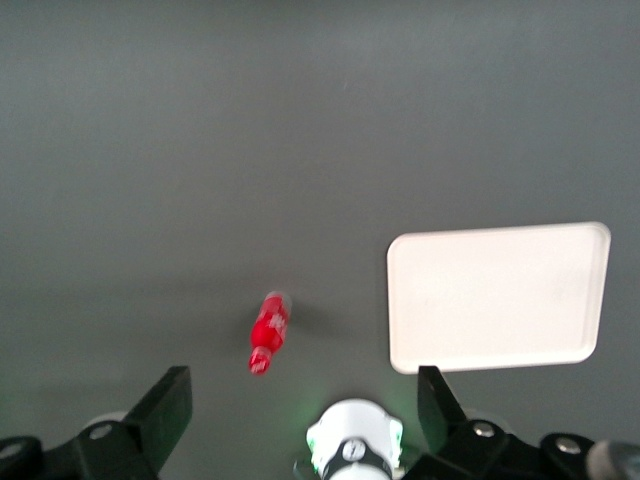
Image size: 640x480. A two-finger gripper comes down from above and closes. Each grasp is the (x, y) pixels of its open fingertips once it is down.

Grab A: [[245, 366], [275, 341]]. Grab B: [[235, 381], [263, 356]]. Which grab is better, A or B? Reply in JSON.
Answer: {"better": "A", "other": "finger_hits_object"}

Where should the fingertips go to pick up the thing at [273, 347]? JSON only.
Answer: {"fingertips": [[247, 353], [276, 357]]}

